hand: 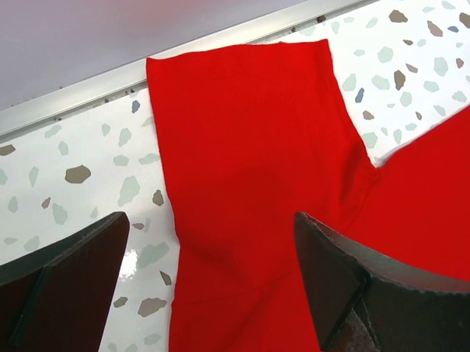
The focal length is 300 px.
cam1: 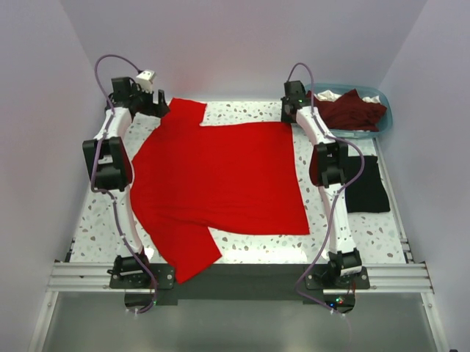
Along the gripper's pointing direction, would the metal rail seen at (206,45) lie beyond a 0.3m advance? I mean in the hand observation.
No.
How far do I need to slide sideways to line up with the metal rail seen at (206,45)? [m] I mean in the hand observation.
Left by 0.008m.
